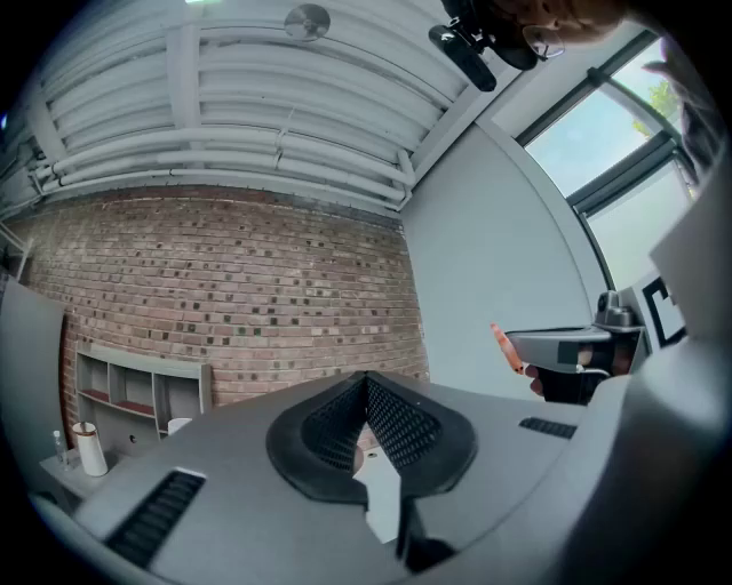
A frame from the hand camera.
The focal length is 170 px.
how far away is the spot at pixel (232,290) from the camera in this shot
In inches, please. Just the number.

32.1

What is the distance between the camera and the spot at pixel (451,342)? In inches, please. Just the number.

42.5

Which object, the spot at pixel (418,216) or the spot at pixel (451,343), has more distance to the camera?

spot at pixel (418,216)

From where this photo was taken, how far away is the spot at pixel (337,219)? In inches, please. Just the number.

50.7

